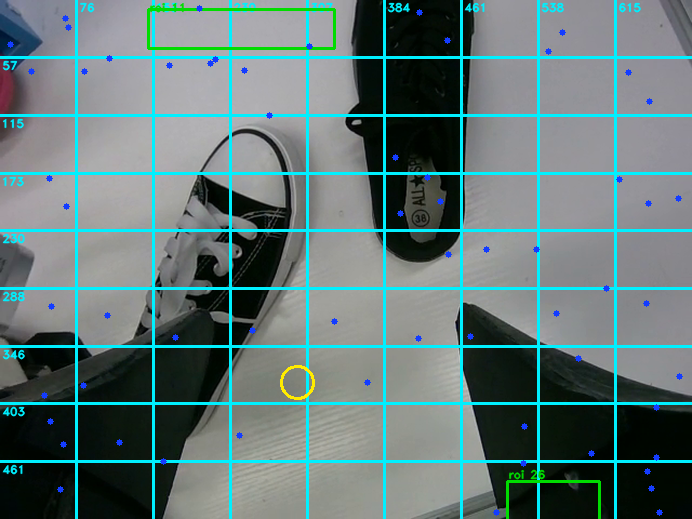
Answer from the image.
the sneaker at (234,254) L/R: left
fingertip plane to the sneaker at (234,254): 112 mm
